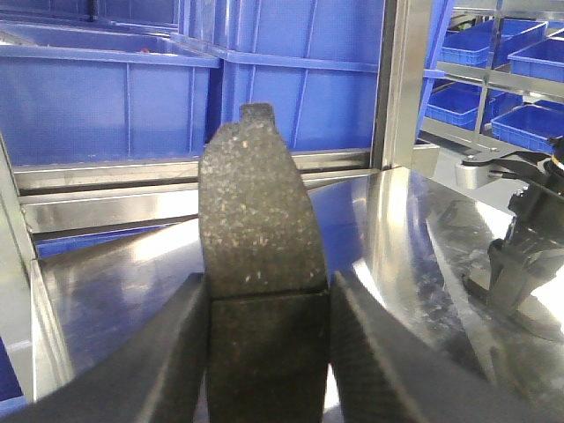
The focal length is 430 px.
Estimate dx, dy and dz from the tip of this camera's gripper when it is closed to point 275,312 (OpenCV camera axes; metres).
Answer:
(0.001, 0.001, -0.009)

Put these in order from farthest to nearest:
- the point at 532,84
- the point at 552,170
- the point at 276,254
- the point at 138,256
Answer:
the point at 532,84, the point at 138,256, the point at 552,170, the point at 276,254

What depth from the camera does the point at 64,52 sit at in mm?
590

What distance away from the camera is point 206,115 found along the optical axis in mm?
747

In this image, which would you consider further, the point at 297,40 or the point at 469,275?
the point at 297,40

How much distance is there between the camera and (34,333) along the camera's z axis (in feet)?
1.43

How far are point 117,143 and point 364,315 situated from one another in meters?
0.66

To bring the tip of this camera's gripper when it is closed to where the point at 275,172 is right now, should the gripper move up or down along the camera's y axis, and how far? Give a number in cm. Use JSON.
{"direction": "up", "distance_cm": 3.5}

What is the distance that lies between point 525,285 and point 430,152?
528 millimetres

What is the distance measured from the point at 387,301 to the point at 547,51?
274.9cm

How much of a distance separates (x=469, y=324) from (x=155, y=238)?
1.287 ft

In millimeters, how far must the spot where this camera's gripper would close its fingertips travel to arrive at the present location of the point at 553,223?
361

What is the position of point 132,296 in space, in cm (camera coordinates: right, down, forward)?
(-15.2, 11.5, 47.9)

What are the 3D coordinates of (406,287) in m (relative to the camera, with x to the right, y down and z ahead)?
(0.150, 0.106, 0.484)

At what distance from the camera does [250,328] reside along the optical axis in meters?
0.11

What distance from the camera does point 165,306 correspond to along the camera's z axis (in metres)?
0.10

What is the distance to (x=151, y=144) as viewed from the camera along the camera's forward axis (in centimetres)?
71.7

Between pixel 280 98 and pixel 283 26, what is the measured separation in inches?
4.47

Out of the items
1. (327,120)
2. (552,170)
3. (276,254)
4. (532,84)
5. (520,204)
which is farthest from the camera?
(532,84)

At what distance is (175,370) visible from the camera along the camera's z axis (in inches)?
3.05

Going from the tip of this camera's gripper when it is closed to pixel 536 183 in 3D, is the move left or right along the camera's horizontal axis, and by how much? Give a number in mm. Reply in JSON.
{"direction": "right", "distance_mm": 235}

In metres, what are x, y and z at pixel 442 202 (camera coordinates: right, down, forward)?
(0.264, 0.016, 0.670)

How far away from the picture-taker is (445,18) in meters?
0.84

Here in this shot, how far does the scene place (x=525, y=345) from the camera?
1.327 feet

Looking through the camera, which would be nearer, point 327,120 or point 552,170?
point 552,170

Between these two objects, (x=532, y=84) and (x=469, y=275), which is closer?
(x=469, y=275)

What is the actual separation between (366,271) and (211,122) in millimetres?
388
